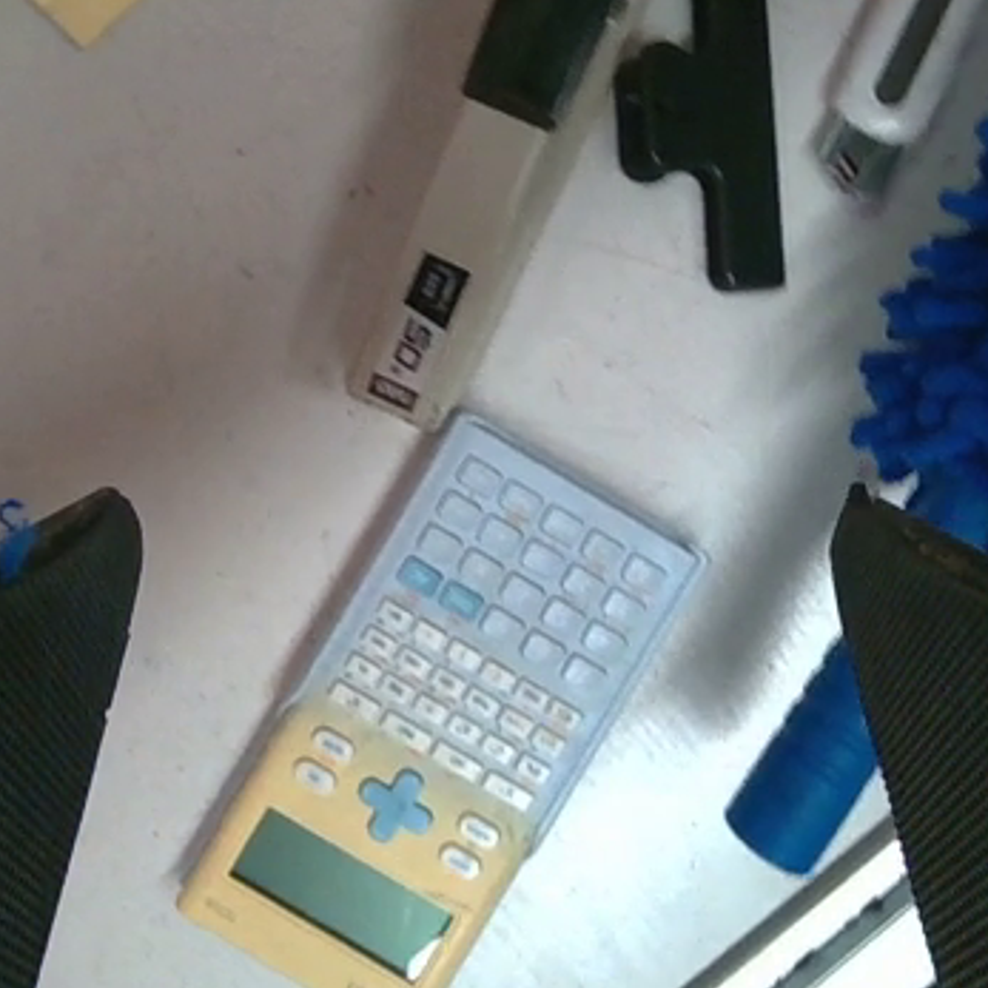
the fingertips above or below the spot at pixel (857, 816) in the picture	above
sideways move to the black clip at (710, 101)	right 61 mm
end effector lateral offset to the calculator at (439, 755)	left 13 mm
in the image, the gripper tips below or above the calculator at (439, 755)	above
